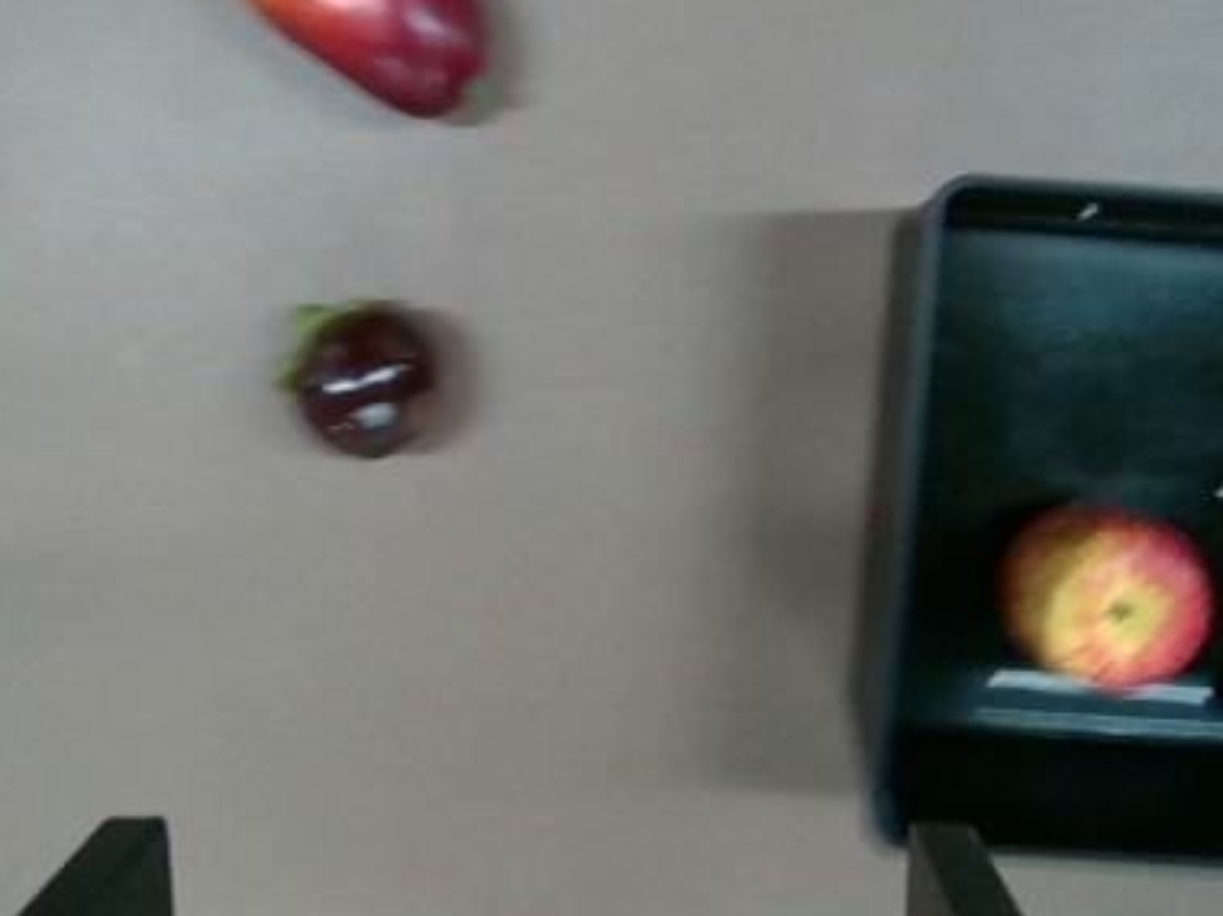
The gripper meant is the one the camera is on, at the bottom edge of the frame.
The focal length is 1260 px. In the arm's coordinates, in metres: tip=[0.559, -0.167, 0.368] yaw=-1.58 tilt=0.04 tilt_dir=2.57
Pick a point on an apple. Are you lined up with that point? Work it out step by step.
Apple: pixel (1105, 588)
Going straight down, the gripper lands at: (610, 460)
Gap right in the image ≈ 0.186 m
Gap up in the image ≈ -0.042 m
Image right, in the arm's axes = (cos(yaw), sin(yaw)) = (cos(-1.58), sin(-1.58)) = (-0.009, -1.000)
Image up, in the arm's axes = (-sin(yaw), cos(yaw)) = (1.000, -0.009)
Move = gap right × image right + gap up × image up = 0.186 × (-0.009, -1.000) + (-0.042) × (1.000, -0.009) = (-0.044, -0.186) m
New position = tip + move = (0.559, -0.167) + (-0.044, -0.186) = (0.515, -0.353) m
Length of the move = √((-0.044)² + (-0.186)²) = 0.191 m
Lined up (within 0.02 m)? 0.191 ≥ 0.02, so no
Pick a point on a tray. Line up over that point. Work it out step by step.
Tray: pixel (1076, 356)
Going straight down, the gripper lands at: (610, 460)
Gap right in the image ≈ 0.195 m
Gap up in the image ≈ 0.041 m
Image right, in the arm's axes = (cos(yaw), sin(yaw)) = (cos(-1.58), sin(-1.58)) = (-0.009, -1.000)
Image up, in the arm's axes = (-sin(yaw), cos(yaw)) = (1.000, -0.009)
Move = gap right × image right + gap up × image up = 0.195 × (-0.009, -1.000) + 0.041 × (1.000, -0.009) = (0.039, -0.195) m
New position = tip + move = (0.559, -0.167) + (0.039, -0.195) = (0.598, -0.362) m
Length of the move = √(0.039² + (-0.195)²) = 0.199 m
Lined up before moving (within 0.02 m)? 0.199 ≥ 0.02, so no
